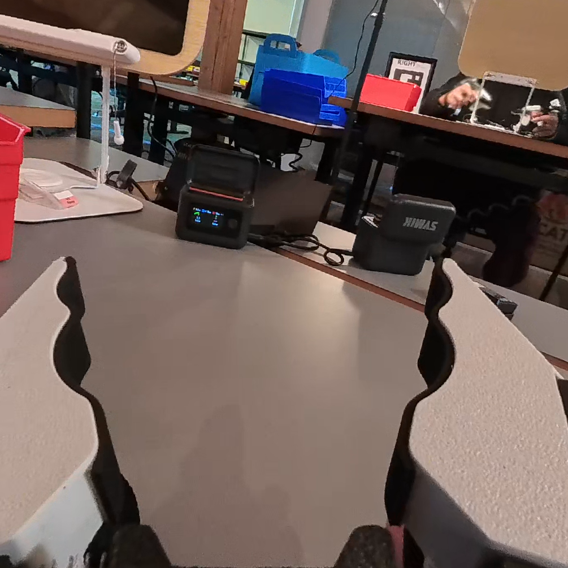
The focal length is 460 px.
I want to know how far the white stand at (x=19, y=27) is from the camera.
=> It's roughly 41.9 cm from the lens.
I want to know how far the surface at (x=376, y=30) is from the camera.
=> It's roughly 151.7 cm from the lens.
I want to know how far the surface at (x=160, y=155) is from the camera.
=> It's roughly 257.0 cm from the lens.
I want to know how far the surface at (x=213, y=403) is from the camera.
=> It's roughly 25.0 cm from the lens.
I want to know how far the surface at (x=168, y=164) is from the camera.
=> It's roughly 278.8 cm from the lens.
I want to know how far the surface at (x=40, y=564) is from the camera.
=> It's roughly 6.1 cm from the lens.
